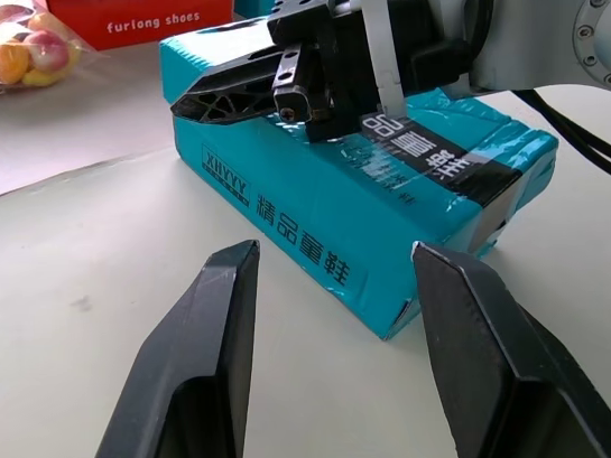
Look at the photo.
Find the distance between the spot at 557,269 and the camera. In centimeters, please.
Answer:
28.8 centimeters
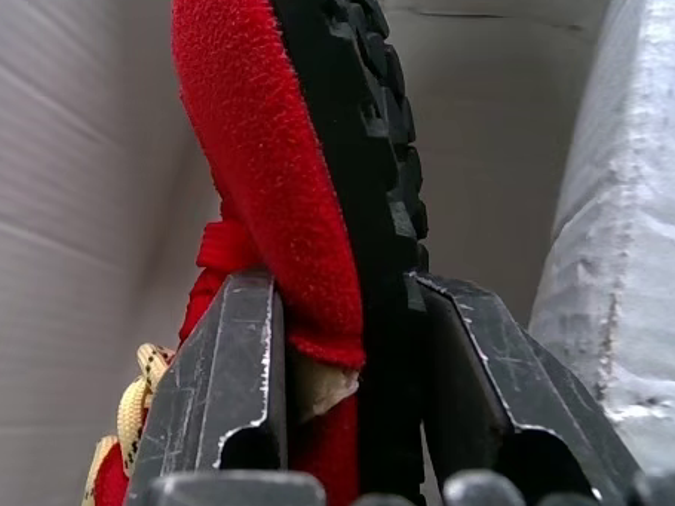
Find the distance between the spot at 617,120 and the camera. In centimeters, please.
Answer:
10.0 centimeters
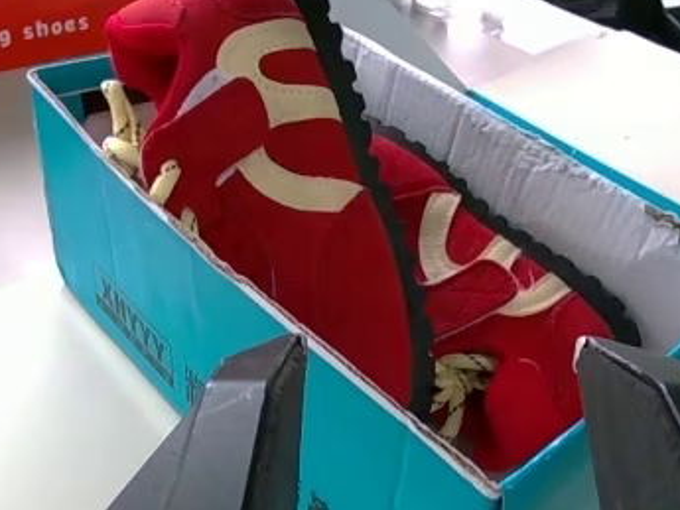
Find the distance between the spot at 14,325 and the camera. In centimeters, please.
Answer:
29.6 centimeters
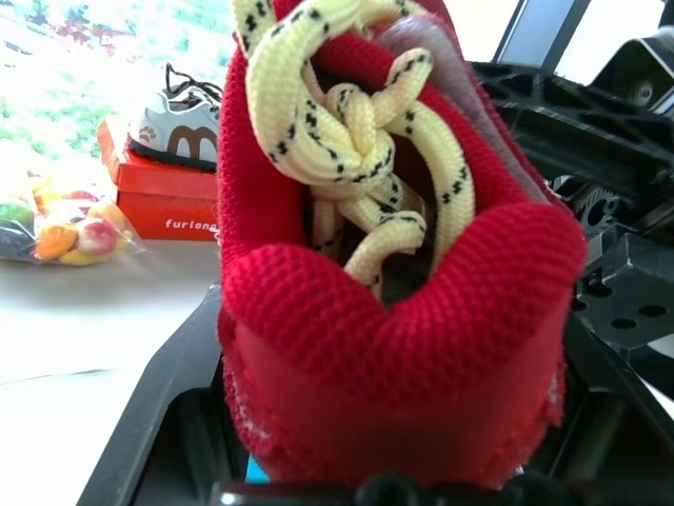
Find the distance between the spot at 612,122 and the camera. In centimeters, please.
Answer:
8.7 centimeters
